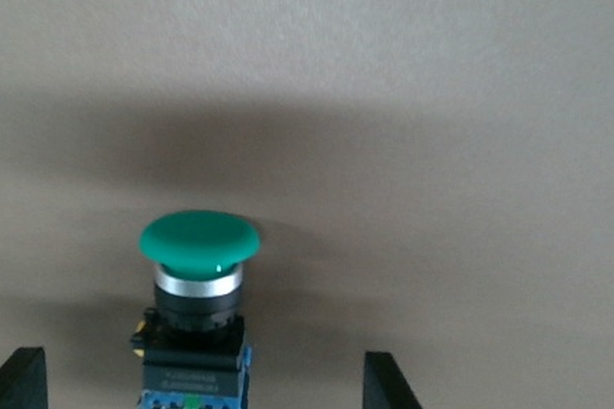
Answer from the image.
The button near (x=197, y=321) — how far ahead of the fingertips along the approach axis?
~0.011 metres.
